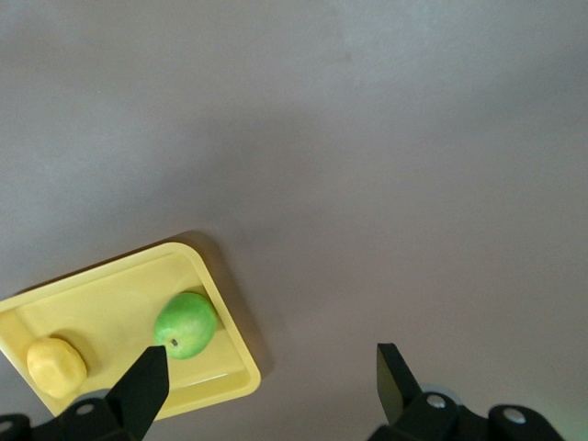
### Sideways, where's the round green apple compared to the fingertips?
left 4.9 inches

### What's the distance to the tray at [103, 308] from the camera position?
approx. 20.0 inches

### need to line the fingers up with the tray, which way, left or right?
left

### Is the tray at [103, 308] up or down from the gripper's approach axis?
down

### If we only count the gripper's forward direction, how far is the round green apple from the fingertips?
approx. 10.6 inches

